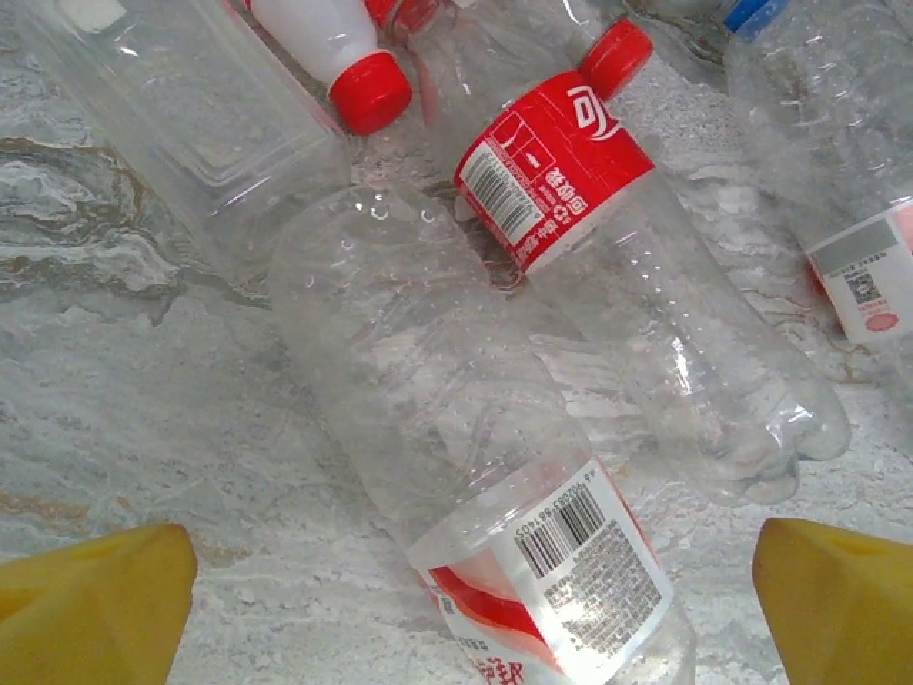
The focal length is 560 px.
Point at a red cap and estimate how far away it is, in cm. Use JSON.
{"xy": [373, 92], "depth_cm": 21.7}
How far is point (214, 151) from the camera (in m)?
0.167
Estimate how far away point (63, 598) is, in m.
0.066
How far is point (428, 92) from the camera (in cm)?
21.1
